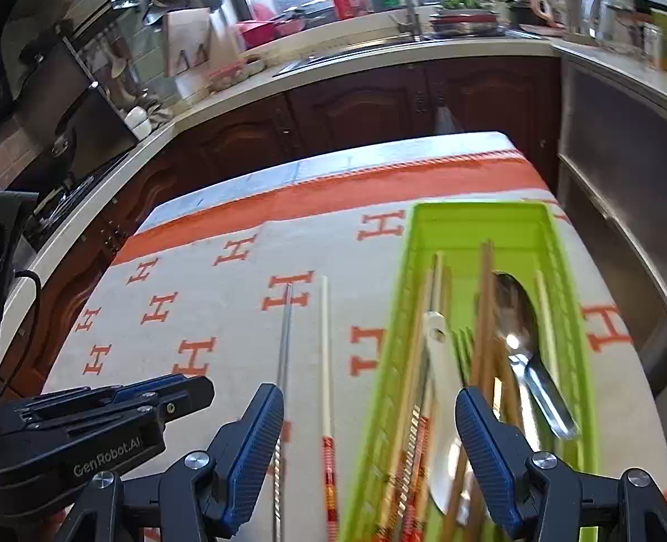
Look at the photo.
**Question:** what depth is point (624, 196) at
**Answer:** 49.7 cm.

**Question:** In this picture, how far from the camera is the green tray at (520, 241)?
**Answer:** 26.4 cm.

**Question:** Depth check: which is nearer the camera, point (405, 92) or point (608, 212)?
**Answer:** Point (608, 212).

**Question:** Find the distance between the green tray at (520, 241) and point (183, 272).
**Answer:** 37.5 cm.

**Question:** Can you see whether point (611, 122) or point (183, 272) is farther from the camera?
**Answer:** Point (611, 122).

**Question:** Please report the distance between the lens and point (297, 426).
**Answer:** 21.3 cm.

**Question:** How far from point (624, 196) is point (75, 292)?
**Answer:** 111.5 cm.

